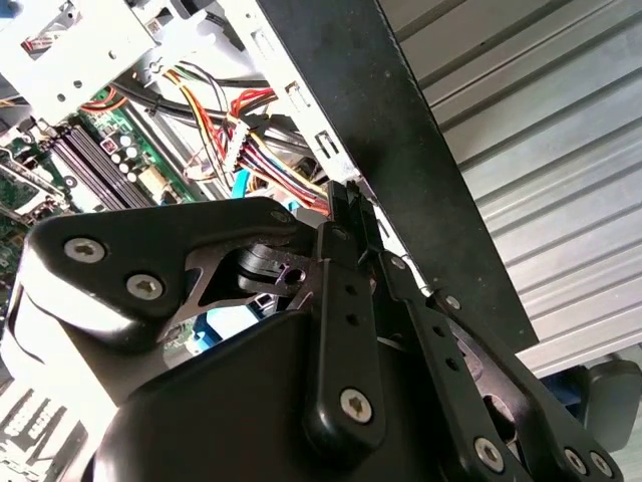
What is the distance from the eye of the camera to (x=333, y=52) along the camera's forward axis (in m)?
0.142

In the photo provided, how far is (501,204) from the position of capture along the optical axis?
36.4 centimetres

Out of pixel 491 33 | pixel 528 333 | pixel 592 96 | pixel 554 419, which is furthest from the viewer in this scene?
pixel 592 96

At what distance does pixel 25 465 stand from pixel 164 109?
34.1cm

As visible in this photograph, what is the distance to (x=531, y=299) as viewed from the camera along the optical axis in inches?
16.40

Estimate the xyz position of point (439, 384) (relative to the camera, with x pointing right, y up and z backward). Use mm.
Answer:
(24, -29, -79)

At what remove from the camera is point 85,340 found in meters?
0.067

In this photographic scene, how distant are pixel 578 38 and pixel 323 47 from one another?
0.852 feet

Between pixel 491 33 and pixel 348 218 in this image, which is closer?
pixel 348 218

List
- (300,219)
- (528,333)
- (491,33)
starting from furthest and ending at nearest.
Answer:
(491,33)
(528,333)
(300,219)

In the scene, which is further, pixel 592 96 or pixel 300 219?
pixel 592 96

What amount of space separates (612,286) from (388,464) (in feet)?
1.475

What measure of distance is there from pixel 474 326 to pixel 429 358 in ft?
0.128

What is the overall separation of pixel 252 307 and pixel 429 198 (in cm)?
11.7

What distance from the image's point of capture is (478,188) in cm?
35.6

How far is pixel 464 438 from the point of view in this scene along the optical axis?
6.9 cm

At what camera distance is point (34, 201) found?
1.108 feet

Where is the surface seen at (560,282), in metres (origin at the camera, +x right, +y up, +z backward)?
(0.247, -0.045, -0.405)

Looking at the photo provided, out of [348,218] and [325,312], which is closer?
[325,312]

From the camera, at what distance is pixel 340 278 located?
9.6cm

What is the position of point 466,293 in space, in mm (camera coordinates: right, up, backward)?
(72, -27, -193)

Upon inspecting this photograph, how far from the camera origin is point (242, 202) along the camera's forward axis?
11.1 cm
